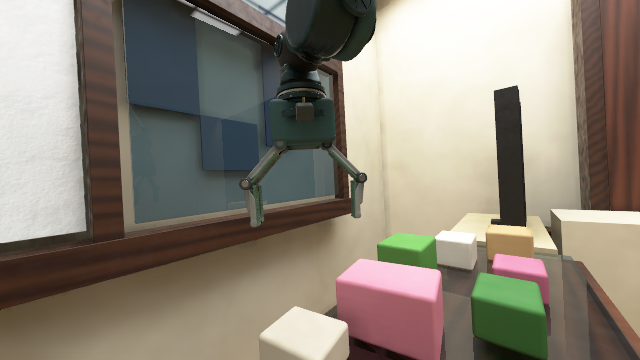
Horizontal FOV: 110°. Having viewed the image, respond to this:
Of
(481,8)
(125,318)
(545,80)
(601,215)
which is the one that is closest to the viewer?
(125,318)

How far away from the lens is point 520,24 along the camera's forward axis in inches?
59.51

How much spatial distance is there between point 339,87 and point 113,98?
1.148m

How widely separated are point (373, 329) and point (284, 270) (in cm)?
88.1

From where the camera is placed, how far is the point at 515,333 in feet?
1.237

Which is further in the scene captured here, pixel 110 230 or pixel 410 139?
pixel 410 139

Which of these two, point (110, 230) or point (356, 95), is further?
point (356, 95)

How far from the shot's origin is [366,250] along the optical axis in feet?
6.189

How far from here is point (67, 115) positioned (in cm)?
56.8

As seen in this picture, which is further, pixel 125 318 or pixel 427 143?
pixel 427 143

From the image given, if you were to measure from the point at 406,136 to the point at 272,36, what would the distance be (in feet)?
4.647

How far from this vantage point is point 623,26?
107.3 centimetres

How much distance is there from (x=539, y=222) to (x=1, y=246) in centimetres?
204.9

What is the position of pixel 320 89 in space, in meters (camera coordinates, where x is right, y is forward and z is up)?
(0.001, 0.380, 0.152)

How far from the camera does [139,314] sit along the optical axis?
74.3 cm

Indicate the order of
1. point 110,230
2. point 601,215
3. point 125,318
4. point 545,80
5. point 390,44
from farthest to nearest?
1. point 390,44
2. point 545,80
3. point 601,215
4. point 125,318
5. point 110,230

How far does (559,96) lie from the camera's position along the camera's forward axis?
1409 millimetres

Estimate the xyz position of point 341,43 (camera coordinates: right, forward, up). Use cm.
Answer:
(2.9, 30.8, 18.5)

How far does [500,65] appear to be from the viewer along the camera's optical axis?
1.586 meters

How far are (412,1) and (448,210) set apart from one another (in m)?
1.797

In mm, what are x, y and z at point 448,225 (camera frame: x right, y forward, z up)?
(1037, 1831, -367)

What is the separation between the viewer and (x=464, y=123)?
68.33 inches

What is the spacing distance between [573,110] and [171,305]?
231.1 centimetres
